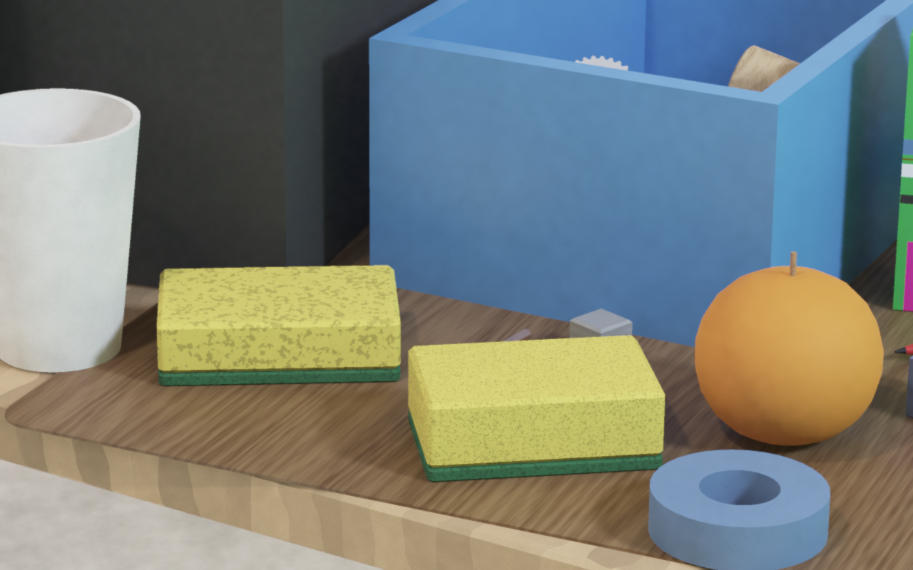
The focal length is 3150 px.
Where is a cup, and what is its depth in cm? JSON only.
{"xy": [64, 226], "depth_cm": 134.7}
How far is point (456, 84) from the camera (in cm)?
142.3
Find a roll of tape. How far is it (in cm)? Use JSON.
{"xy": [739, 510], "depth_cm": 121.2}
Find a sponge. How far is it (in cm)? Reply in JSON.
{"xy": [278, 325], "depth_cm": 135.8}
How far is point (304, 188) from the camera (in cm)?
145.8
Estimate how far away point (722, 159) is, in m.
1.373
